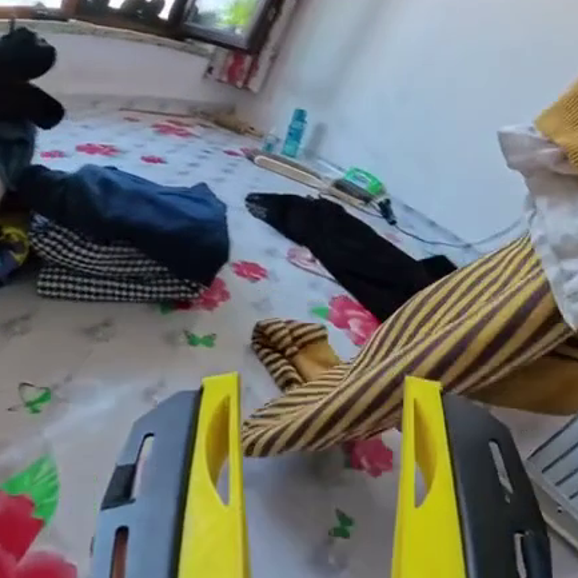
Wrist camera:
Q: what depth is point <482, 238> at
Report lengths in feet.
A: 5.3 ft
Q: How far off is point <238, 190> from whoever took this picture, in feet?
A: 4.1 ft
Q: Which of point <479, 76> or point <242, 108> is the shorter distance from the camera?
A: point <479, 76>
Q: What's the straight distance from point <191, 154> over to point <238, 190>, in feet?
A: 1.2 ft
Q: depth from camera for point <350, 330>
Report lengths in feet.
A: 2.5 ft
Q: Not the pixel distance, the real one: how far is point <406, 67> from point <479, 76>, in feet?
A: 1.1 ft
Q: How far does the camera sit from point <406, 67>, in feet?
A: 5.3 ft
